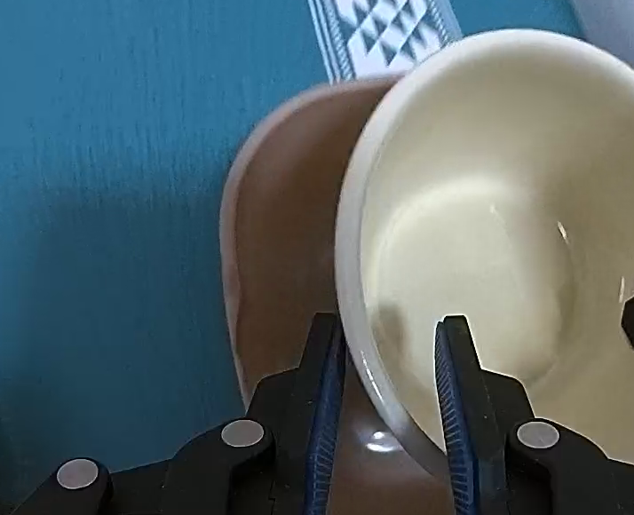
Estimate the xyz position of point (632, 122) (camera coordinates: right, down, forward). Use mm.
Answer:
(90, -38, 134)

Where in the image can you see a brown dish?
(294, 218)

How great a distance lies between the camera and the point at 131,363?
186 mm

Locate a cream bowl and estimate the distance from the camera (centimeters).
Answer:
[534, 236], 16.2 centimeters

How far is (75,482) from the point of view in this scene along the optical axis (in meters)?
0.070

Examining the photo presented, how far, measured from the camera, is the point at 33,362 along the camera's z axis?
0.179 metres

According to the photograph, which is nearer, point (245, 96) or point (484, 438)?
point (484, 438)

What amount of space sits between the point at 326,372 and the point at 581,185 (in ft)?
0.345

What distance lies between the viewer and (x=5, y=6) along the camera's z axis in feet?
0.687

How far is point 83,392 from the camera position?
0.180 metres

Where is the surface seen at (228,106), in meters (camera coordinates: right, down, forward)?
(-0.037, -0.061, 0.215)

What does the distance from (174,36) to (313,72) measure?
64 mm

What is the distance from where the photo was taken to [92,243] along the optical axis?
7.60 inches

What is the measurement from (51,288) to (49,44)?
0.107 meters

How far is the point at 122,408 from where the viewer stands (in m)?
0.181

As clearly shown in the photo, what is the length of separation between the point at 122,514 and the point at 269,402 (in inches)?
1.31

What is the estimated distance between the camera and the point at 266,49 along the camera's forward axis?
0.224 metres

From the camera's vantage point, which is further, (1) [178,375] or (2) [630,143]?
(1) [178,375]

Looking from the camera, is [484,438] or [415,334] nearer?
[484,438]
